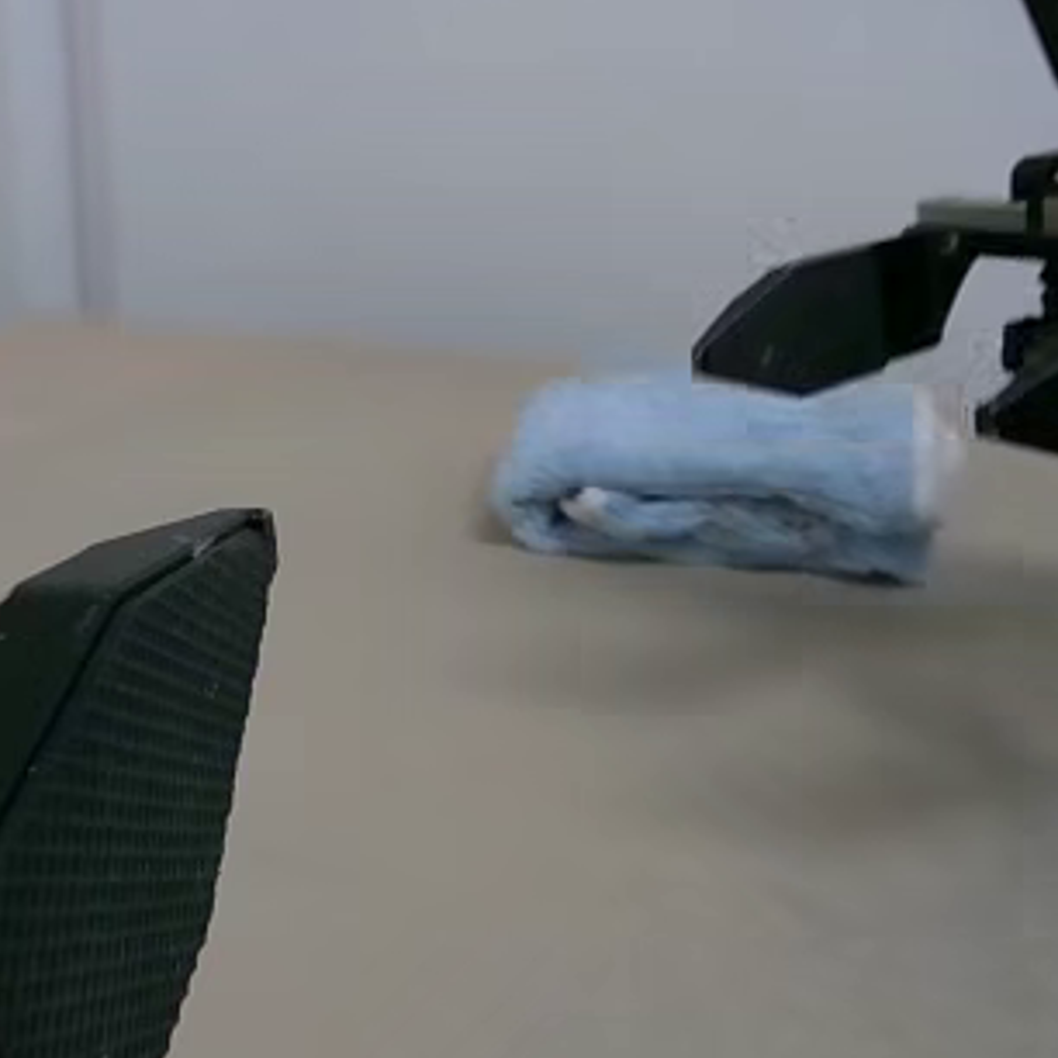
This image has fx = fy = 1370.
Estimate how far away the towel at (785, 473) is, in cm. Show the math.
Physical size ≈ 13.7 cm
Edge pixels: (509, 450), (937, 486)
Size in the image = √((937 - 509)² + (486 - 450)²) = 430 px
Depth = focal length · physical size / size in the image = 1370 · 13.7 / 430 = 43.6 cm
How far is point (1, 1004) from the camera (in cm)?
6.2
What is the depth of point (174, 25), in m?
0.825
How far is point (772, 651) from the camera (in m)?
0.387
